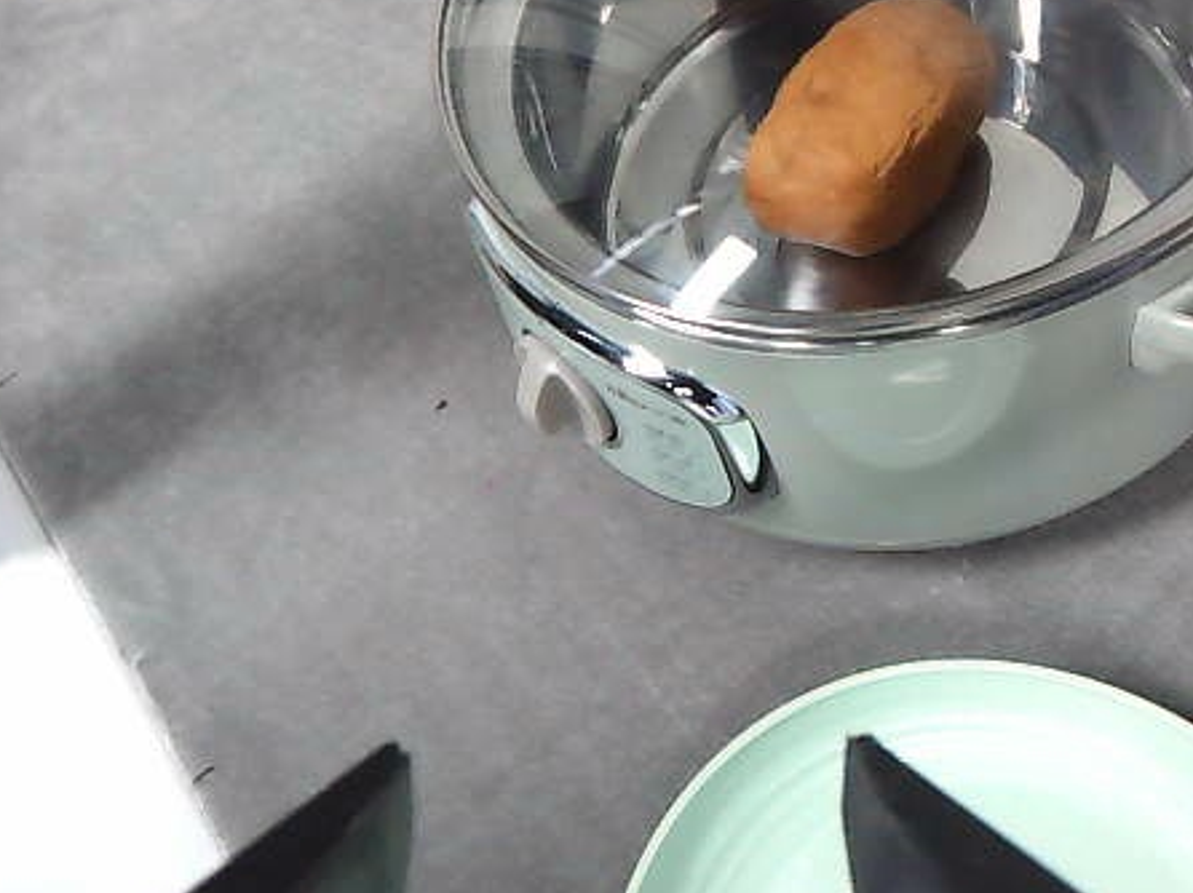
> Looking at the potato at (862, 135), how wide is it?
6.0 cm
